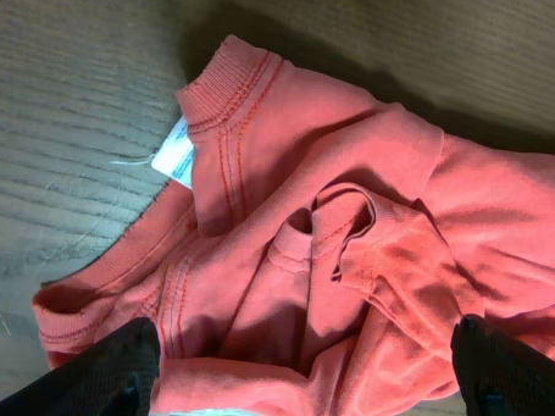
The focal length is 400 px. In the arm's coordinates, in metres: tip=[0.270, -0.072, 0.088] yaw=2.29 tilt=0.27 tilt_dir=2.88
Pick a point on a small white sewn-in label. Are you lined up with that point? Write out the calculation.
Small white sewn-in label: at (175, 157)
Where the gripper would land: (265, 229)
Gap right in the picture ≈ -0.036 m
Gap up in the picture ≈ 0.025 m
Picture right, in the arm's axes = (cos(yaw), sin(yaw)) = (cos(2.29), sin(2.29)) = (-0.659, 0.752)
Picture up, in the arm's axes = (-sin(yaw), cos(yaw)) = (-0.752, -0.659)
Move = gap right × picture right + gap up × picture up = -0.036 × (-0.659, 0.752) + 0.025 × (-0.752, -0.659) = (0.005, -0.044) m
Goal = tip + move = (0.270, -0.072) + (0.005, -0.044) = (0.275, -0.116) m
Distance to move = √(0.005² + (-0.044)²) = 0.044 m
Lined up (within 0.02 m)? 0.044 ≥ 0.02, so no
